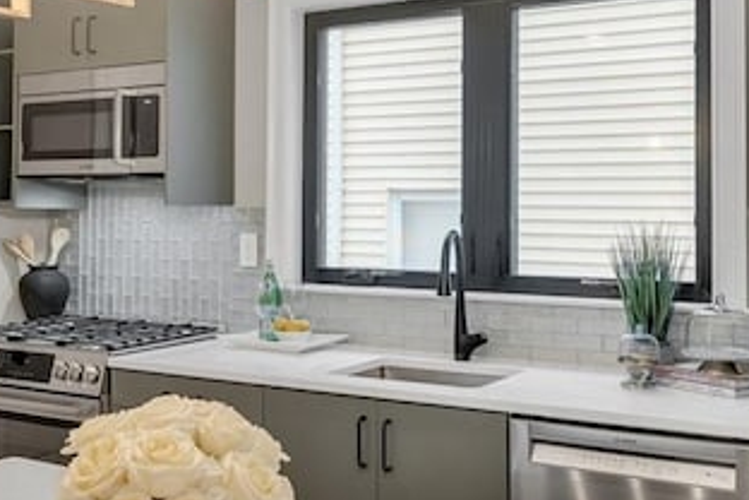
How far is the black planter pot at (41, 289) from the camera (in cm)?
443.2
